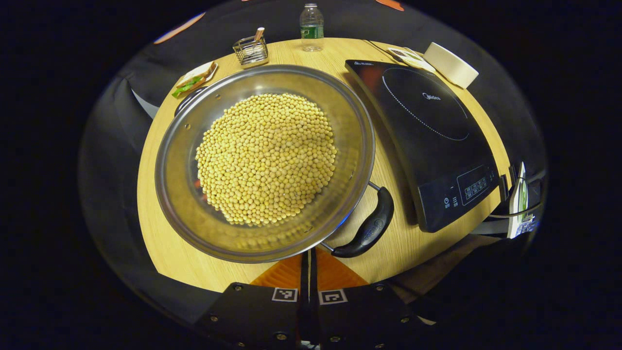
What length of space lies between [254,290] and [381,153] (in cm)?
22.6

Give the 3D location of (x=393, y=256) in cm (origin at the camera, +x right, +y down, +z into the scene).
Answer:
(11.4, 12.3, 16.4)

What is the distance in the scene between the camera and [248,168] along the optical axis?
18.4 centimetres

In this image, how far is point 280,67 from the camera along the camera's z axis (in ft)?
0.536

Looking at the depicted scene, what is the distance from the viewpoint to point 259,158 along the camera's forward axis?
0.616ft

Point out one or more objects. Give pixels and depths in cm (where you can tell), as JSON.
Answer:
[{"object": "plate", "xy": [213, 70]}, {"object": "wide steel pot", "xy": [354, 136]}, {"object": "water bottle", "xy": [311, 27]}, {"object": "black induction cooktop", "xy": [427, 131], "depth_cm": 16.3}, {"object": "white box-shaped appliance", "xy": [451, 70]}, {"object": "wire basket", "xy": [251, 48]}]

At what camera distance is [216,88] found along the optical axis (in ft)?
0.538

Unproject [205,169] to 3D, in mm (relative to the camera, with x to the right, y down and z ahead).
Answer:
(-147, -12, 183)

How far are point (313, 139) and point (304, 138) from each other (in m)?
0.011

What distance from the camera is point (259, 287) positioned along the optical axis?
65 millimetres

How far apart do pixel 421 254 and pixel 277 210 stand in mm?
222

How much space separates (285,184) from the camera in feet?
0.586

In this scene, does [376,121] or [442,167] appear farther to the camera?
[376,121]

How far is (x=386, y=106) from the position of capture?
6.99 inches

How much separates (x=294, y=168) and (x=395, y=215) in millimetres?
150

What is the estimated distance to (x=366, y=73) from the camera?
202 mm
